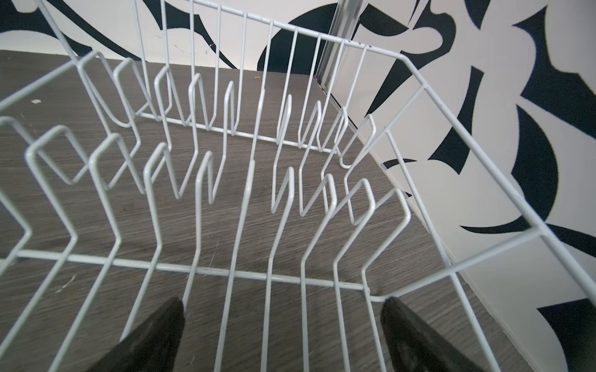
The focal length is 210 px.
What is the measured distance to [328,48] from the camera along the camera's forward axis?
433 millimetres

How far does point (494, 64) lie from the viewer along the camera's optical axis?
224 millimetres

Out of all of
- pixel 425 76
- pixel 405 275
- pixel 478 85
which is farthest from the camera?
pixel 425 76

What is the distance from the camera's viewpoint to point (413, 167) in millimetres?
321

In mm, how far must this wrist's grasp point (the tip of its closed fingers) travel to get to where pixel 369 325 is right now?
108

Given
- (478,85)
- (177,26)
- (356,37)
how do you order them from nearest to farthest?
(478,85), (177,26), (356,37)

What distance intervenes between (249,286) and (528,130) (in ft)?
0.984

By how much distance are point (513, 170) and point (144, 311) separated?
0.357m

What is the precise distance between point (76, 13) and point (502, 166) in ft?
1.872

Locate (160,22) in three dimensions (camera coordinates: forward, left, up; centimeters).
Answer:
(32.7, 19.4, 24.5)

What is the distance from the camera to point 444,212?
0.286 m

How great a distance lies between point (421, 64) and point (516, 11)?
3.74 inches

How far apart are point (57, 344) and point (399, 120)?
1.395 feet

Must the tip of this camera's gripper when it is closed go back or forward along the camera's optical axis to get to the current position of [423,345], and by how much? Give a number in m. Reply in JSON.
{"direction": "back", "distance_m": 0.027}

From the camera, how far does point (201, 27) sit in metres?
0.349

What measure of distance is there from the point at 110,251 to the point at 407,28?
0.433m

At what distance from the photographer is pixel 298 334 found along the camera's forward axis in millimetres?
149

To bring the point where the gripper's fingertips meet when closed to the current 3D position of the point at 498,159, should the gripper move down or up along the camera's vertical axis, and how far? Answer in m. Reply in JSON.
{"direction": "up", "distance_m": 0.081}

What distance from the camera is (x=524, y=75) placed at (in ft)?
0.673

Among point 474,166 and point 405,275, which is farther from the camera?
point 474,166

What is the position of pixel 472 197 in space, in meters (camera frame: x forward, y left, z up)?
(0.255, -0.230, -0.010)

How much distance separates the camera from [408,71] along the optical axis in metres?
0.310

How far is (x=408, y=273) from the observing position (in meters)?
0.202

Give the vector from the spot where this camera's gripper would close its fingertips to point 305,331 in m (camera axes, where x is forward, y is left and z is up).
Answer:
(0.052, -0.016, -0.043)

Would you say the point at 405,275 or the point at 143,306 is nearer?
the point at 143,306

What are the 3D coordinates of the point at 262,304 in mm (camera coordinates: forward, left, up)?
(156, 16, -81)
